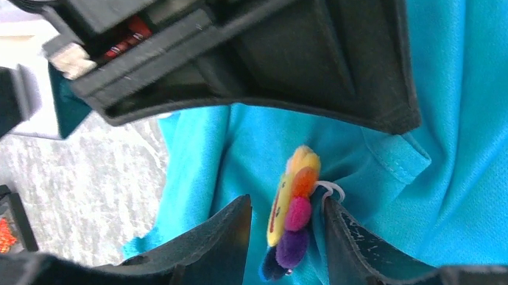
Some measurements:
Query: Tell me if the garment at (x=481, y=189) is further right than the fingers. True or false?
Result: true
